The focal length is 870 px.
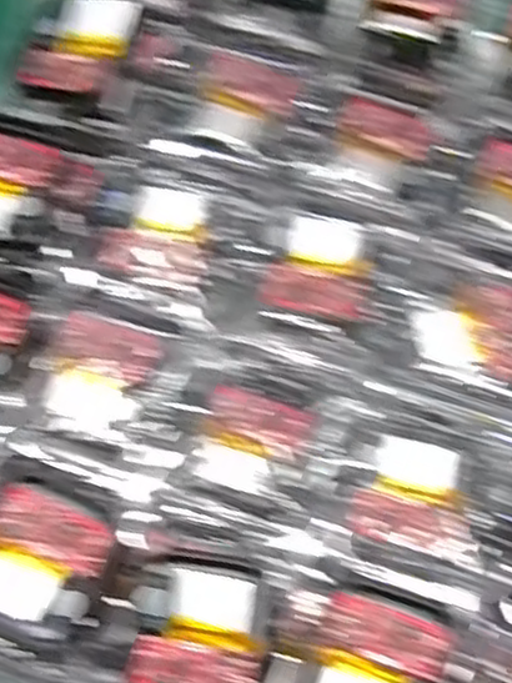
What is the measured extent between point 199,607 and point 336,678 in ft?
0.133

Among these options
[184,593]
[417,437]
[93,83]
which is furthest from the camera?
[93,83]

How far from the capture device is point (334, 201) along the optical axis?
289 mm

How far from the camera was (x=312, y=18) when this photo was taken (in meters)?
0.322

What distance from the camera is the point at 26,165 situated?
27.9cm

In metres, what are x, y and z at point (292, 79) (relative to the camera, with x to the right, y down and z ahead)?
(0.013, -0.089, 0.315)

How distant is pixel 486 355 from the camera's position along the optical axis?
0.888ft

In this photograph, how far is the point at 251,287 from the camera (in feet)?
0.902

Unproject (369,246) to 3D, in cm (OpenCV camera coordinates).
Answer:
(3.6, -2.9, 28.7)

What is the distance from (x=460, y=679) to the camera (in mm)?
221

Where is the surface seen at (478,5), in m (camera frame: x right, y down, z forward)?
(0.076, -0.113, 0.316)

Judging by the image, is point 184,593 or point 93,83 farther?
point 93,83

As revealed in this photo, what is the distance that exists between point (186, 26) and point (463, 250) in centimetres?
12.4

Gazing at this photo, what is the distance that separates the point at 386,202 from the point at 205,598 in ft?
0.465

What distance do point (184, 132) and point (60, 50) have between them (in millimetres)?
49

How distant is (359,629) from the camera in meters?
0.220

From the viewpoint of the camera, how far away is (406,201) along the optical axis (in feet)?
0.957

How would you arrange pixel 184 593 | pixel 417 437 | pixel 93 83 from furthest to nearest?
pixel 93 83
pixel 417 437
pixel 184 593

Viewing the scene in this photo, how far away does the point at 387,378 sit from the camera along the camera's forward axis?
0.265 m

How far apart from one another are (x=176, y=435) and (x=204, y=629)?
0.191 ft

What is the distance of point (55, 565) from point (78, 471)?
0.087 feet
